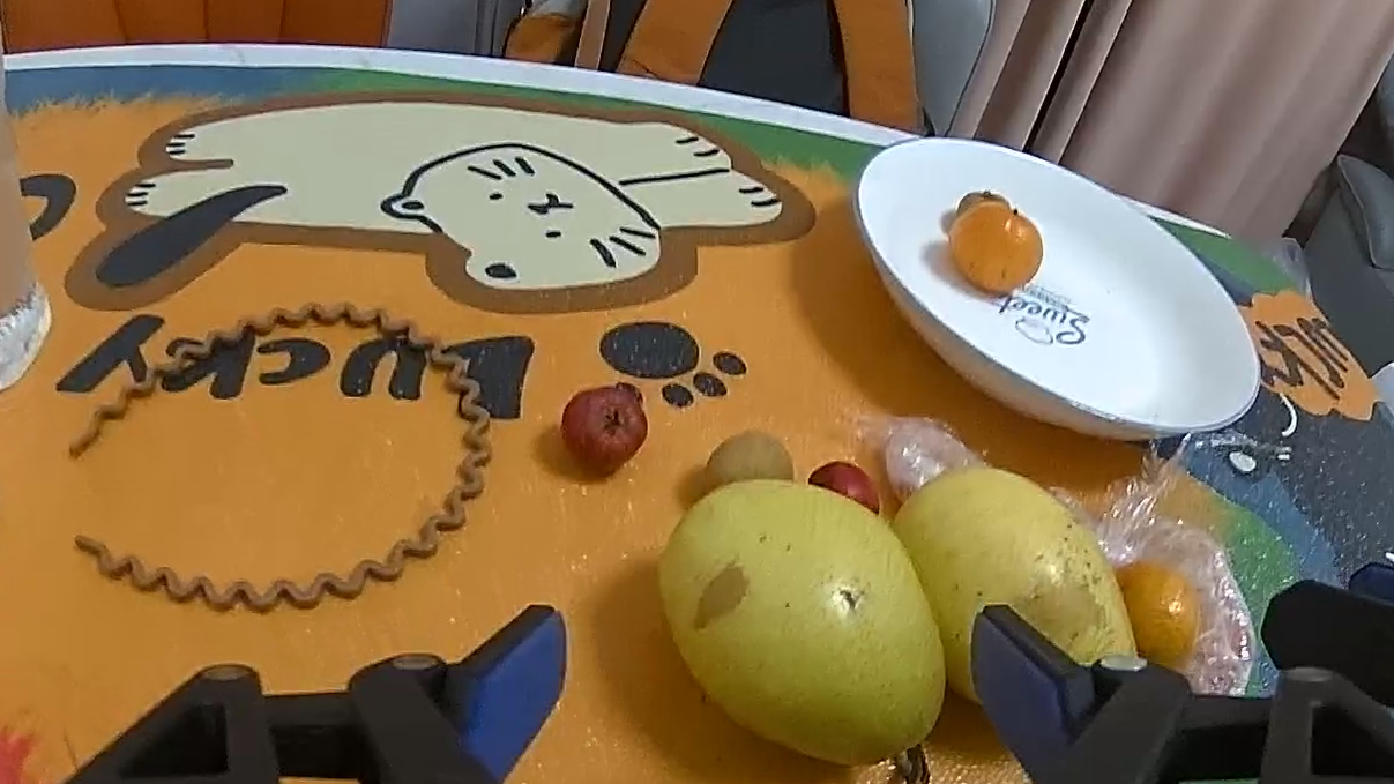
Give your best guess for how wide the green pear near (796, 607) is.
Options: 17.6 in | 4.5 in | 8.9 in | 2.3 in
2.3 in

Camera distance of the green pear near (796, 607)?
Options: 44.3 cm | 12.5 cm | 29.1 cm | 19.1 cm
19.1 cm

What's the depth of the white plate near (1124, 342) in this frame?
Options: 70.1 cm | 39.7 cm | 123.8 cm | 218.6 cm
39.7 cm

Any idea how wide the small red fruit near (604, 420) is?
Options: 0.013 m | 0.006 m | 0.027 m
0.027 m

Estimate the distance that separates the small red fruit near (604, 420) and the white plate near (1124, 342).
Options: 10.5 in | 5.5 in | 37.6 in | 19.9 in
10.5 in

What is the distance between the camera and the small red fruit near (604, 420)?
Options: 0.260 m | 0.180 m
0.260 m

